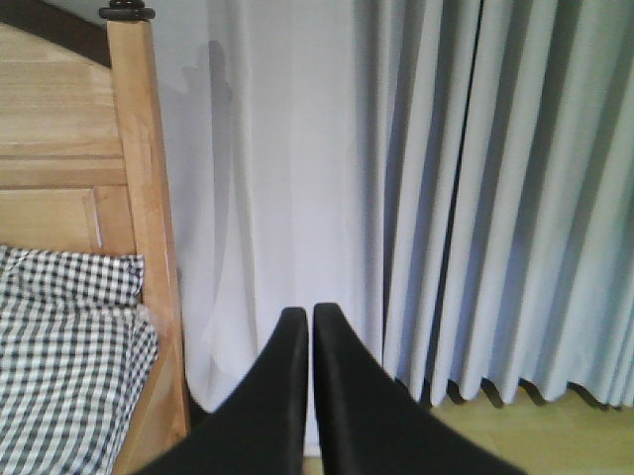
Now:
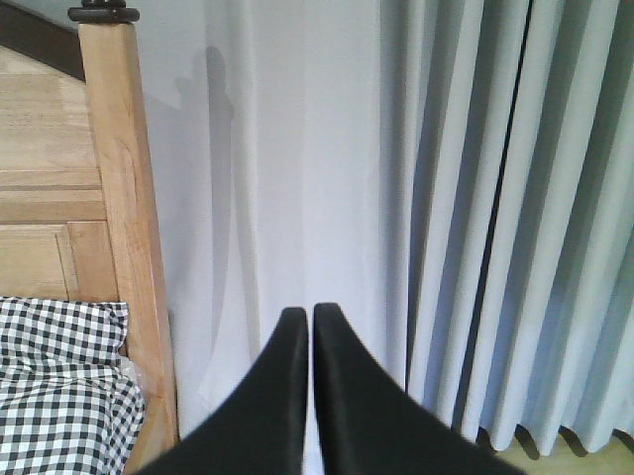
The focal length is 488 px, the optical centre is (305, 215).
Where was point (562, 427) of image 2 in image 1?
[521, 380]
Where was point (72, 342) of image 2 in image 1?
[97, 288]
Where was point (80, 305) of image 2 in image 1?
[104, 257]
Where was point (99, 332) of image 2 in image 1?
[120, 281]
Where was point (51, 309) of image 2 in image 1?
[79, 260]
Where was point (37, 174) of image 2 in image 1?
[69, 146]
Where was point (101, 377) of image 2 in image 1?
[122, 316]
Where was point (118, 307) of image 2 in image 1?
[135, 259]
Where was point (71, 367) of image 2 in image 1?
[97, 308]
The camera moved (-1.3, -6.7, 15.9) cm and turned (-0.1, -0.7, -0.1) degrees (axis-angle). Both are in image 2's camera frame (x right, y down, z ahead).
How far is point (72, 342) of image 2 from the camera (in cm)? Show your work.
Match in image 1: (97, 288)
Lens distortion: small
With the camera's turn undone = (97, 288) rotated by (0.1, 0.7, 0.1) degrees = (104, 286)
Shift in y = 286 - 342 = -56 px
Pixels from centre = 286 - 215 = 71 px
Depth = (focal length × move down - pixels from centre × move ahead) / shift = (488 × (-6.7) - 71 × 15.9) / (-56) = (-3269.6 - 1128.9) / (-56) = -4398.5 / (-56) = 78.5 cm
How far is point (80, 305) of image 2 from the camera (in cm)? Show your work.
Match in image 1: (104, 257)
Lens distortion: small
With the camera's turn undone = (104, 257) rotated by (0.1, 0.7, 0.1) degrees = (111, 256)
Shift in y = 256 - 305 = -49 px
Pixels from centre = 256 - 215 = 41 px
Depth = (focal length × move down - pixels from centre × move ahead) / shift = (488 × (-6.7) - 41 × 15.9) / (-49) = (-3269.6 - 651.9) / (-49) = -3921.5 / (-49) = 80.0 cm
